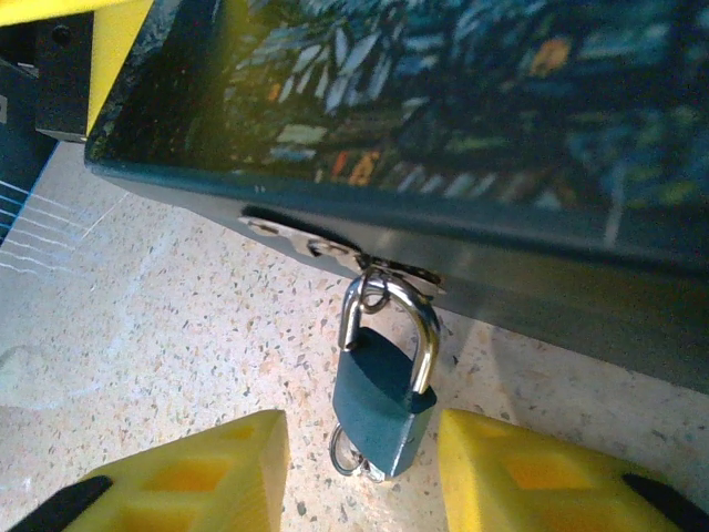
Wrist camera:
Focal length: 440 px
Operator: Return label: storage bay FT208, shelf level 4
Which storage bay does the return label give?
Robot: FT208
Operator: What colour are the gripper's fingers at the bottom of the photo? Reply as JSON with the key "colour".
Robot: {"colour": "yellow"}
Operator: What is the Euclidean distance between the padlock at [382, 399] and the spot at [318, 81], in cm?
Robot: Straight line: 6.0 centimeters.
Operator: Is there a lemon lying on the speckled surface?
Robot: No, there's no lemon.
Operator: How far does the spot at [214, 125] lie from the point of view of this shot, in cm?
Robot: Maybe 6.9 centimeters.
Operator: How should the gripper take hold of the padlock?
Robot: Grip it gently by its solid body and avoid tugging, as it hangs from the metal fitting on the box.
